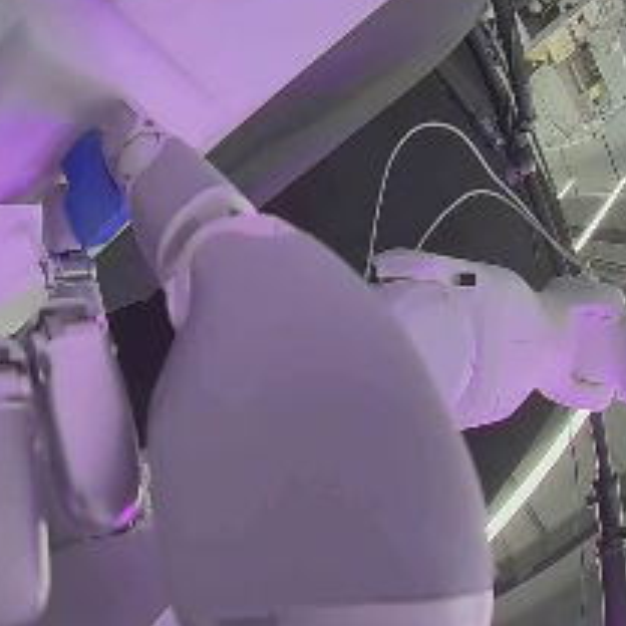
Q1. Not the pixel distance, the real one: how far is the point at (x=100, y=46) from the point at (x=467, y=130)?
A1. 716 millimetres

Q2. How far back is the point at (x=467, y=130) relative to the point at (x=4, y=218), as seen by the camera?
A2. 571 millimetres

Q3. whether the point at (x=335, y=100) is farther from the viewer than the point at (x=100, y=46)
A3. Yes

Q4. What is the distance between the camera and the point at (x=179, y=4)?
A4. 88 millimetres

Q5. Guess how far the point at (x=13, y=176) is from the lens.
A5. 93 millimetres

Q6. What's the straight distance from the point at (x=194, y=43) over to the point at (x=4, y=218)?
A6. 90 millimetres

Q7. Depth of the point at (x=194, y=43) from the viewer?
A7. 110 millimetres

Q8. Let me check the distance from the point at (x=13, y=176) to the point at (x=335, y=100).
A8. 291 millimetres

